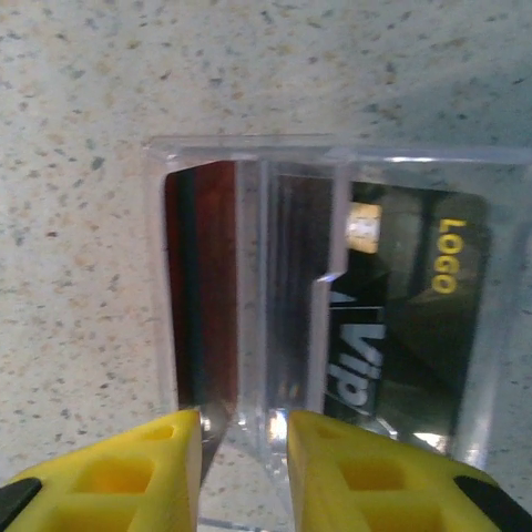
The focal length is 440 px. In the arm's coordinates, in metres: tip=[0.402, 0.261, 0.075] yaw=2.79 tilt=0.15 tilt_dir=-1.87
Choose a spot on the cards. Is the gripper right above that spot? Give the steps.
Cards: at (413, 334)
Spot straight below the gripper: (244, 346)
Offset right in the image ≈ 0.037 m
Offset up in the image ≈ 0.019 m
Image right, in the arm's axes = (cos(yaw), sin(yaw)) = (cos(2.79), sin(2.79)) = (-0.939, 0.344)
Image up, in the arm's axes = (-sin(yaw), cos(yaw)) = (-0.344, -0.939)
Move = offset right × image right + offset up × image up = 0.037 × (-0.939, 0.344) + 0.019 × (-0.344, -0.939) = (-0.041, -0.005) m
Goal = tip + move = (0.402, 0.261) + (-0.041, -0.005) = (0.361, 0.256) m
Length of the move = √((-0.041)² + (-0.005)²) = 0.041 m
Lined up (within 0.02 m)? 0.041 ≥ 0.02, so no
